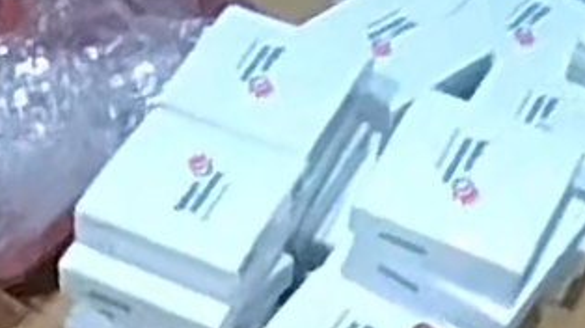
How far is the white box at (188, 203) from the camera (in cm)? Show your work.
Edge pixels: (103, 167), (288, 241)
Actual size: about 9.6 cm
Size in the image = sqrt((288 - 103)^2 + (241 - 167)^2) = 199 px
Focal length: about 1280 px
Distance from the camera = focal length * actual size / size in the image = 1280 * 9.6 / 199 = 61.7 cm
